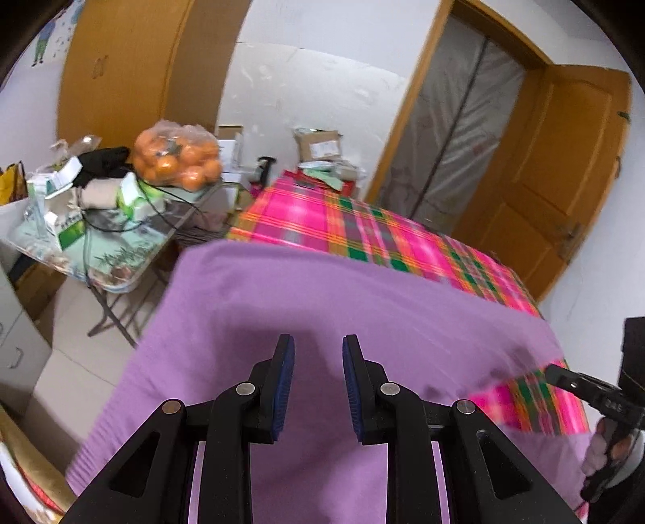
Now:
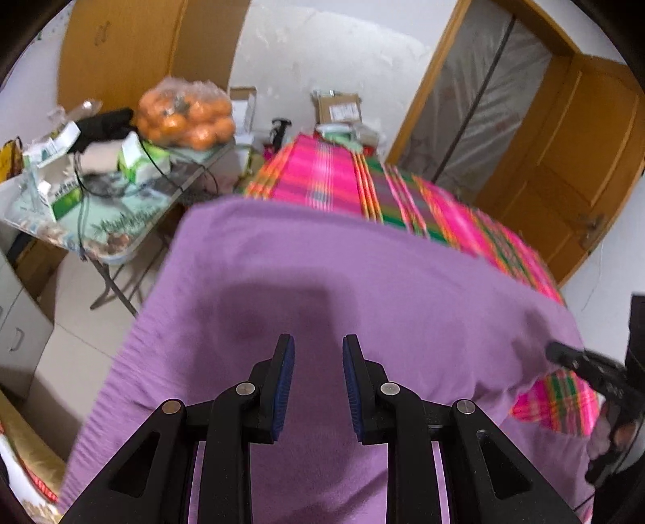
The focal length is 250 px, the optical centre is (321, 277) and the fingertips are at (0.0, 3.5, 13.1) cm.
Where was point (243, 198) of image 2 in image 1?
[227, 241]
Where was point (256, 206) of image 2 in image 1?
[239, 250]
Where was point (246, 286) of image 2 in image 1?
[236, 316]
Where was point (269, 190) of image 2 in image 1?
[249, 233]
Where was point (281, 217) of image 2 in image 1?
[259, 258]
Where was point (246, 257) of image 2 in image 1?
[232, 291]
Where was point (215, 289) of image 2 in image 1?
[208, 318]
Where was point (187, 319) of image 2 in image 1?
[186, 340]
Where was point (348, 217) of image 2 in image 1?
[321, 254]
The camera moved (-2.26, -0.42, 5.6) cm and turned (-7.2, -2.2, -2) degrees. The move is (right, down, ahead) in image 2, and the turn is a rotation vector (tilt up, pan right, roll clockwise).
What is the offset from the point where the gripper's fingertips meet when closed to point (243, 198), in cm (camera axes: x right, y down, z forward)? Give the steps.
Same point in image 1: (227, 241)
Lens distortion: too large to triangulate
Depth ≈ 22.5 cm
Right of the camera ≈ -7.5 cm
Down from the camera ≈ -7.6 cm
Offset = (right, down, depth) - fingertips = (-7.5, -7.6, 22.5) - (0.0, 3.5, 13.1) = (-7.5, -11.1, 9.4) cm
Between the fingers? no
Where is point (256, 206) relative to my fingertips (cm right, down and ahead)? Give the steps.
Same point in image 1: (239, 250)
Lens distortion: small
Corrected for the turn = (239, 250) rotated by (7.2, 2.2, 2) degrees = (249, 215)
Disparity in y = 215 - 206 = 9 px, too small to triangulate
Depth ≈ 22.7 cm
Right of the camera ≈ -6.2 cm
Down from the camera ≈ -6.8 cm
Offset = (right, down, depth) - fingertips = (-6.2, -6.8, 22.7) - (0.0, 3.5, 13.1) = (-6.2, -10.3, 9.6) cm
Between the fingers? no
